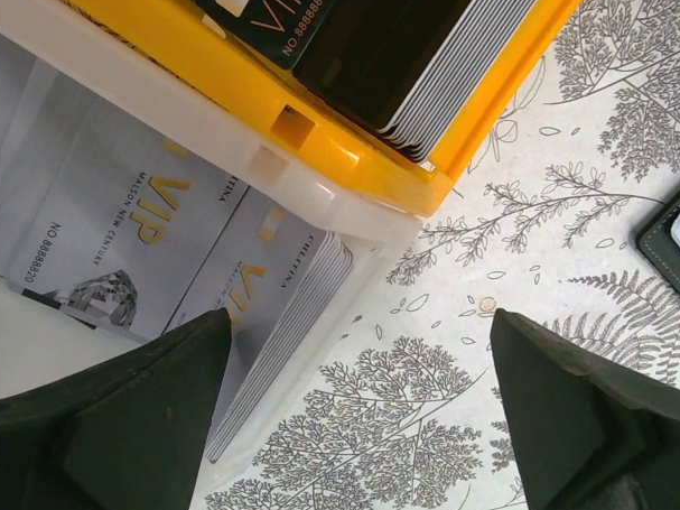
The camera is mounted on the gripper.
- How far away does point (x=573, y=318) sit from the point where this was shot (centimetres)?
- 21.7 cm.
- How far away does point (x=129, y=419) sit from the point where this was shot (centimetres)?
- 8.8 cm.
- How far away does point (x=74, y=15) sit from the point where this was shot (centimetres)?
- 8.7 cm.
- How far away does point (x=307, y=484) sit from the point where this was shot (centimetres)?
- 23.4 cm.
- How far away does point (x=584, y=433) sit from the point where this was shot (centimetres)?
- 8.6 cm.
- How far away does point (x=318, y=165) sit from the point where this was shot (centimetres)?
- 10.3 cm.
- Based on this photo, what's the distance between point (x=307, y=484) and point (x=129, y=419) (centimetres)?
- 16.9 cm.
